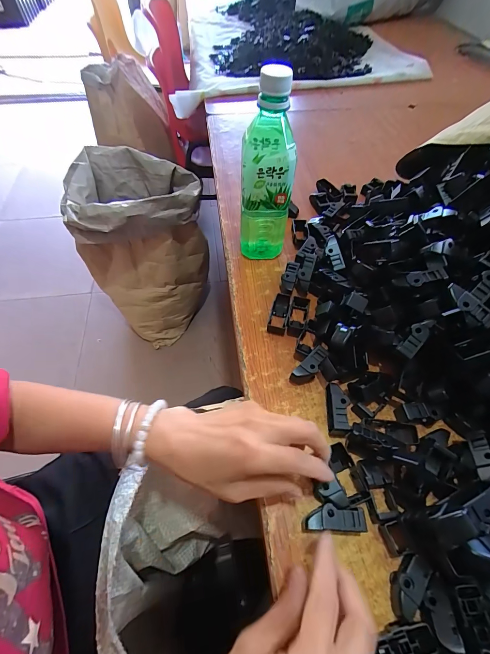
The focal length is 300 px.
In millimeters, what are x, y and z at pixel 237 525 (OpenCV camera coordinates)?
(-9, 261, 392)

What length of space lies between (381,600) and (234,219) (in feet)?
1.517

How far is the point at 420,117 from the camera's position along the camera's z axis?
2.344 ft

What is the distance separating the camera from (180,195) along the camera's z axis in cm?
72.1

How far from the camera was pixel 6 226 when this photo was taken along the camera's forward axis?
1.333 meters

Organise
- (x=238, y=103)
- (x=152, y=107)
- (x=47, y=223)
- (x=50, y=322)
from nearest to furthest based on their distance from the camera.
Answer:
(x=238, y=103) → (x=152, y=107) → (x=50, y=322) → (x=47, y=223)

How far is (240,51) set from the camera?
33.32 inches

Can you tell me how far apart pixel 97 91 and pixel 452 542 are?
1.170 meters

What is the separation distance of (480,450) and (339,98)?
2.711 ft

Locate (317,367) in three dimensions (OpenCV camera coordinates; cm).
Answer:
(7.8, 4.4, 32.2)

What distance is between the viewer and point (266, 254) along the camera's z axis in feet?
1.399

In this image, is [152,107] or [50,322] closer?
[152,107]

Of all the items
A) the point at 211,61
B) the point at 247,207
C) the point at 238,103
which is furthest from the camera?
the point at 211,61

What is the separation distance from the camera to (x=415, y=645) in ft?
0.679

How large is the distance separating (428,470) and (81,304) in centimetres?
118.5

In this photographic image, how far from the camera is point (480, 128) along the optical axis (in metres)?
0.376

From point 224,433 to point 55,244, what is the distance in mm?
1503

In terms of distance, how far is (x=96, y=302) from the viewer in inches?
44.10

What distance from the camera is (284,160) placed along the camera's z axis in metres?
0.315

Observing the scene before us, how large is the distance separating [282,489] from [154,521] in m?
0.228

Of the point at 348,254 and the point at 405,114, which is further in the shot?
the point at 405,114

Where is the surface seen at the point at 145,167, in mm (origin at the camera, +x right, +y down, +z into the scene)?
(-269, -427, 801)

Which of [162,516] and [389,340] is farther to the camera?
[162,516]
